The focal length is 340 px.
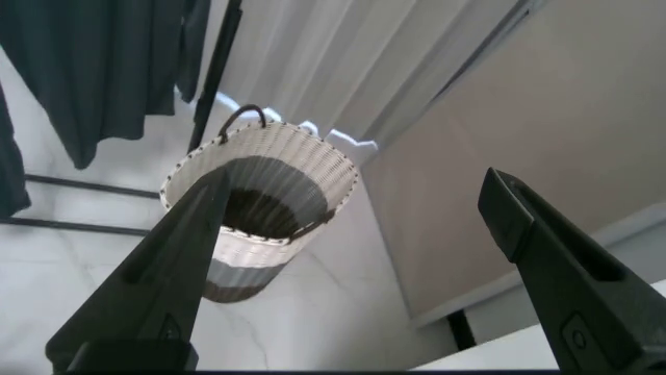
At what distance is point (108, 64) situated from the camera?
2.162 ft

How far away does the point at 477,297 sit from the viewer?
112.9cm

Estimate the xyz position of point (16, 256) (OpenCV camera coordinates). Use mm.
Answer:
(-797, 178, 834)

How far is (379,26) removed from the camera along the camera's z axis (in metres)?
1.355

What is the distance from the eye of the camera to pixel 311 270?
125.2 cm

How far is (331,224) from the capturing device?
142.1cm

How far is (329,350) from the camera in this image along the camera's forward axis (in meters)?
1.110

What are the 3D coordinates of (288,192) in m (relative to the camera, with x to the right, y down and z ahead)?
(-0.143, 0.018, 1.147)

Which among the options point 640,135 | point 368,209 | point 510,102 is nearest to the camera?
point 640,135

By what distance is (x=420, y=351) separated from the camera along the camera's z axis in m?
1.294

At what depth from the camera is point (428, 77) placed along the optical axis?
1614 millimetres

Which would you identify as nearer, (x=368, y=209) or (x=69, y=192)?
(x=69, y=192)

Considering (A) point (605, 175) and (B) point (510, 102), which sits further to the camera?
(B) point (510, 102)

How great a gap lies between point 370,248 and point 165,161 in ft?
2.901

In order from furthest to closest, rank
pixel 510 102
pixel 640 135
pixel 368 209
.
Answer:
pixel 368 209, pixel 510 102, pixel 640 135

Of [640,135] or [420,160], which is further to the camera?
[420,160]

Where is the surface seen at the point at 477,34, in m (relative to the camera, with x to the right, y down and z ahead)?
(0.644, -0.668, 1.464)

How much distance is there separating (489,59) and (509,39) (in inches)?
3.64

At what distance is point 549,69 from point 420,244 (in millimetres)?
764

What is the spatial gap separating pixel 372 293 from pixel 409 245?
0.832 feet

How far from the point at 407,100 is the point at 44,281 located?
61.89 inches

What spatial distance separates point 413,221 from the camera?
4.622ft

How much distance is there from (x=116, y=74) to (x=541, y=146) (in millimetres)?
1183
